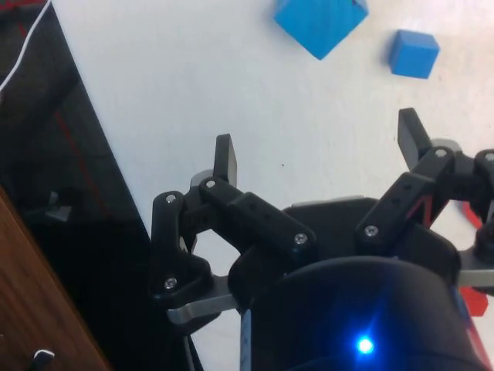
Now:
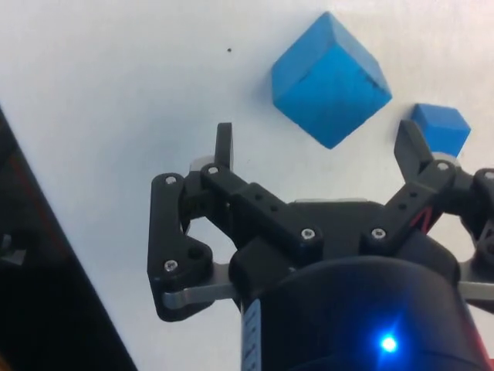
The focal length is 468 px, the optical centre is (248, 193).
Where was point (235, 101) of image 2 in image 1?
[247, 26]
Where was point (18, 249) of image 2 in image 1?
[64, 205]
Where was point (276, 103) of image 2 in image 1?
[276, 17]
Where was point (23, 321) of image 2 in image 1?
[66, 275]
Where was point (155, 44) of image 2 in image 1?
out of view
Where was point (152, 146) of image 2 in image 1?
[180, 66]
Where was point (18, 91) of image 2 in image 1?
[76, 16]
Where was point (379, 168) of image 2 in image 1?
[369, 90]
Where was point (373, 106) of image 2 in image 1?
[353, 20]
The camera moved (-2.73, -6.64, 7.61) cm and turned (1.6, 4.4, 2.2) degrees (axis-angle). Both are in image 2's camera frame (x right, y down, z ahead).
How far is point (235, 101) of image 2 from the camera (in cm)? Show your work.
In image 1: (247, 26)
Lens distortion: small
Without the rotation = (247, 26) rotated by (-1.6, -4.4, -2.2) degrees = (205, 41)
Shift in y = 41 − 101 = -60 px
Pixels from centre = 41 − 193 = -152 px
Depth = (focal length × move down − pixels from centre × move ahead) / shift = (468 × (-6.64) − (-152) × 7.61) / (-60) = (-3107.52 − (-1156.72)) / (-60) = -1950.8 / (-60) = 32.5 cm
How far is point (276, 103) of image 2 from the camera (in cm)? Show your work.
In image 1: (276, 17)
Lens distortion: small
Without the rotation = (276, 17) rotated by (-1.6, -4.4, -2.2) degrees = (233, 32)
Shift in y = 32 − 103 = -71 px
Pixels from centre = 32 − 193 = -161 px
Depth = (focal length × move down − pixels from centre × move ahead) / shift = (468 × (-6.64) − (-161) × 7.61) / (-71) = (-3107.52 − (-1225.21)) / (-71) = -1882.31 / (-71) = 26.5 cm
